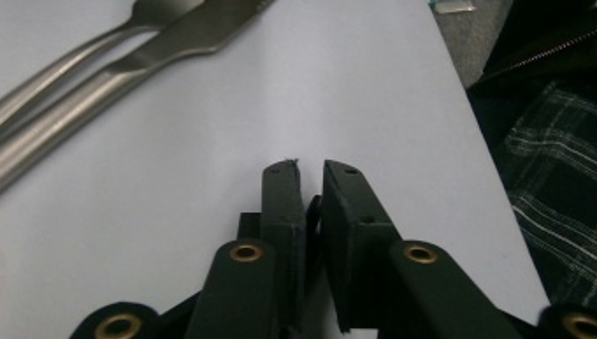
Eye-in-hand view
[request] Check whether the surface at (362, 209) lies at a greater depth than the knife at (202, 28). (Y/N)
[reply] N.
